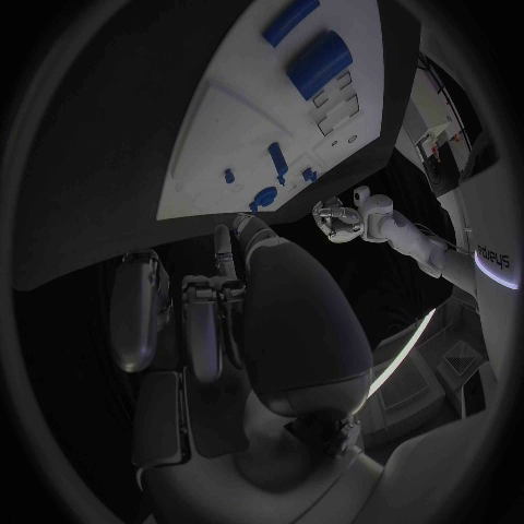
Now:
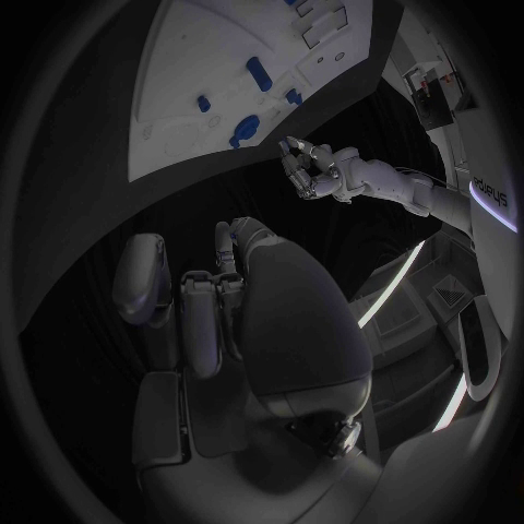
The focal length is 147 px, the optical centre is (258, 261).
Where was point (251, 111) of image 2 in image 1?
[270, 184]
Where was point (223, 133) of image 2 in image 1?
[244, 198]
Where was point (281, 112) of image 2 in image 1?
[297, 187]
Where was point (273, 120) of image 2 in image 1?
[290, 192]
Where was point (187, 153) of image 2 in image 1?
[211, 209]
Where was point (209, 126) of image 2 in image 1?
[232, 191]
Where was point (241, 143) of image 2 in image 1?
[259, 208]
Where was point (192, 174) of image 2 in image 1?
[213, 226]
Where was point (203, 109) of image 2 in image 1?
[228, 181]
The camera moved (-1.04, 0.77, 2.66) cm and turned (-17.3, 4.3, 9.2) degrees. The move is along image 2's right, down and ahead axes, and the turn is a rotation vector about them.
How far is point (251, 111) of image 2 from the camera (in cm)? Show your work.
Match in image 1: (270, 184)
Lens distortion: too large to triangulate
Estimated depth: about 23.3 cm
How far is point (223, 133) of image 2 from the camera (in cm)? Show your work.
Match in image 1: (244, 198)
Lens distortion: too large to triangulate
Estimated depth: about 25.3 cm
